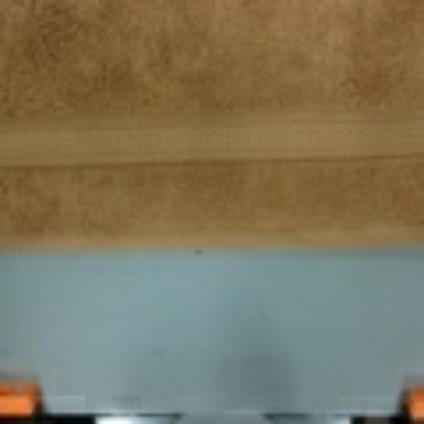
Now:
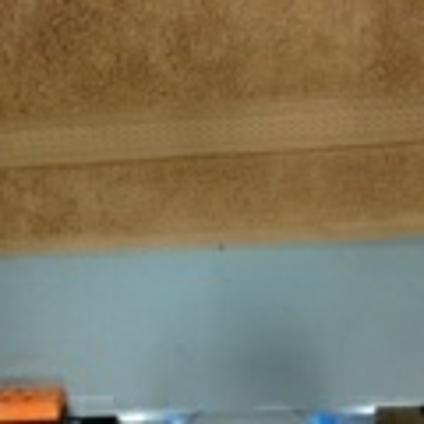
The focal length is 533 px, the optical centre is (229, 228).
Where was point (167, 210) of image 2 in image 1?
[147, 213]
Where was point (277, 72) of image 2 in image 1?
[254, 85]
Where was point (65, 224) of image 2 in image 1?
[47, 224]
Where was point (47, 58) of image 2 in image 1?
[36, 64]
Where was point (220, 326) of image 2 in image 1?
[196, 329]
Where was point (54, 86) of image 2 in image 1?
[41, 91]
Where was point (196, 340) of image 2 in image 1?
[172, 342]
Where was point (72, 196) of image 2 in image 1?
[55, 197]
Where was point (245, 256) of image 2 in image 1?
[221, 261]
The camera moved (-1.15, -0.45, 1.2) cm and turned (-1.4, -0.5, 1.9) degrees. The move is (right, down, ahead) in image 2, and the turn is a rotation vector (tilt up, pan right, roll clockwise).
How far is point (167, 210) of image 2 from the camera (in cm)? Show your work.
In image 1: (147, 213)
Lens distortion: small
Without the rotation = (147, 213) rotated by (1.4, 0.5, -1.9) degrees = (151, 203)
Disparity in x = 151 − 167 = -16 px
Pixels from centre = 151 − 229 = -78 px
Depth = (focal length × move right − pixels from centre × move ahead) / disparity = (533 × (-1.15) − (-78) × 1.2) / (-16) = (-612.95 − (-93.6)) / (-16) = -519.35 / (-16) = 32.5 cm
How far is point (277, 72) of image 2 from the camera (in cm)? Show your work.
In image 1: (254, 85)
Lens distortion: small
Without the rotation = (254, 85) rotated by (1.4, 0.5, -1.9) degrees = (254, 70)
Disparity in x = 254 − 277 = -23 px
Pixels from centre = 254 − 229 = 25 px
Depth = (focal length × move right − pixels from centre × move ahead) / disparity = (533 × (-1.15) − 25 × 1.2) / (-23) = (-612.95 − 30) / (-23) = -642.95 / (-23) = 28.0 cm
